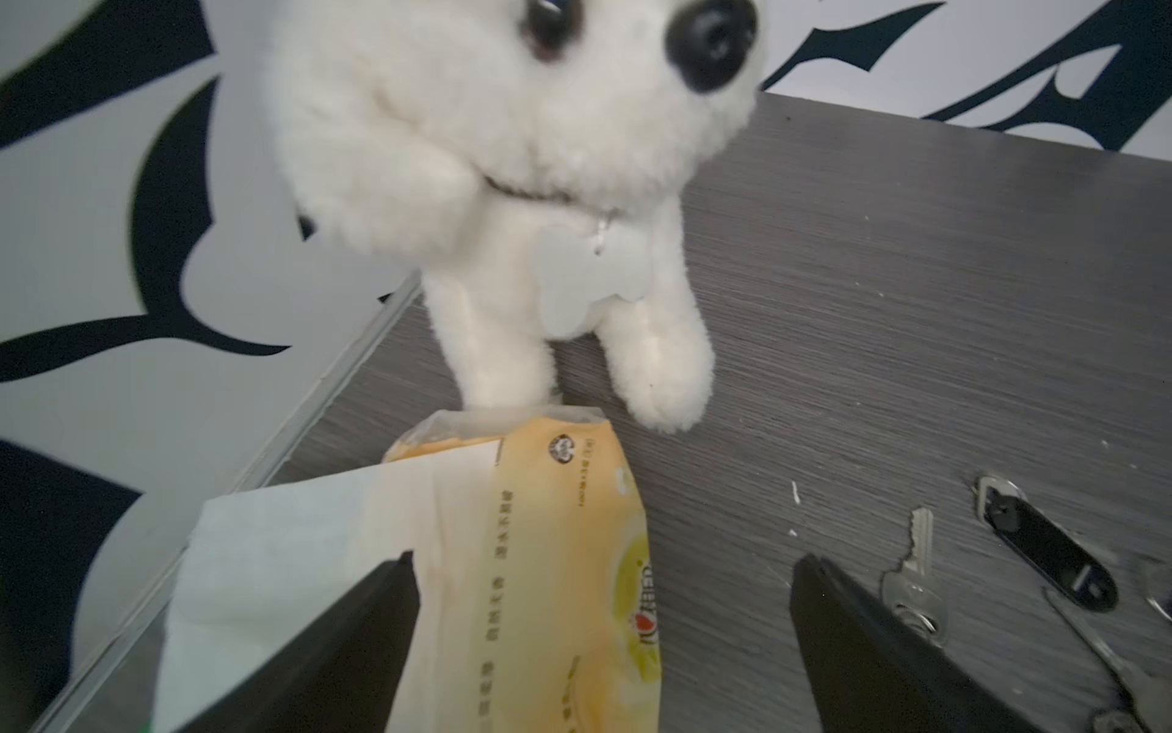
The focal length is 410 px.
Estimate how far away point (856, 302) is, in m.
0.262
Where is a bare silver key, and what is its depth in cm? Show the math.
Position in the image: (909, 591)
Edge pixels: (881, 583), (931, 576)
Span in pixels = sqrt((931 - 881)**2 + (583 - 576)**2) = 50 px
Physical span ~ 2.2 cm
Depth = focal length * physical span / span in pixels = 410 * 2.2 / 50 = 18.0 cm
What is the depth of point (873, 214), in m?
0.313
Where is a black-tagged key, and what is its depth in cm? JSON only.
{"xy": [1068, 566], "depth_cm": 17.3}
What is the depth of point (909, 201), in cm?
32.3
